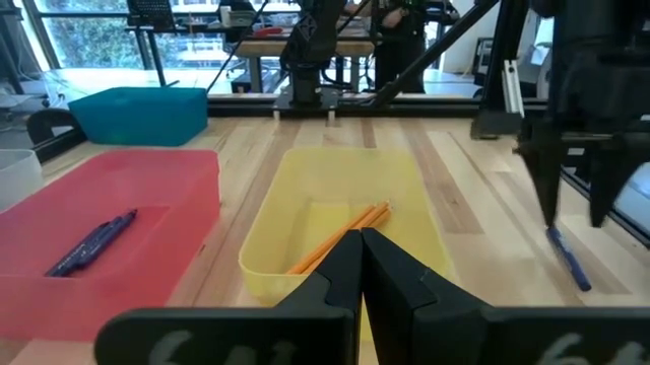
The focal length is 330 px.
**Question:** How far off is the yellow bin @ 335,219 from whoever took this picture, in cm?
**Answer:** approx. 35.0 cm

**Question:** Give me the depth of the point at 378,184. [cm]
**Answer:** approx. 36.3 cm

**Question:** Could you estimate how far the point at 241,192 is from the camera, in cm?
**Answer:** approx. 40.4 cm

**Question:** What's the z-distance of the point at 249,243 from the camera, in cm?
**Answer:** approx. 21.8 cm

